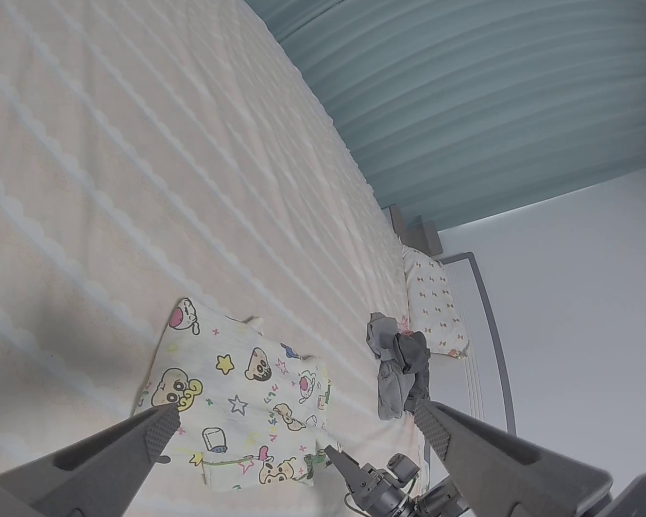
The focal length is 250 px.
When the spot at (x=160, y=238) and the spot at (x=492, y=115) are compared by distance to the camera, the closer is the spot at (x=160, y=238).
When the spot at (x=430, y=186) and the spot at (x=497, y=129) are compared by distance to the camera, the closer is the spot at (x=497, y=129).
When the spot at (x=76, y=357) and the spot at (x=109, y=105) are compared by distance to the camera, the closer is the spot at (x=76, y=357).
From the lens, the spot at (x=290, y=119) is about 70.6 cm away.
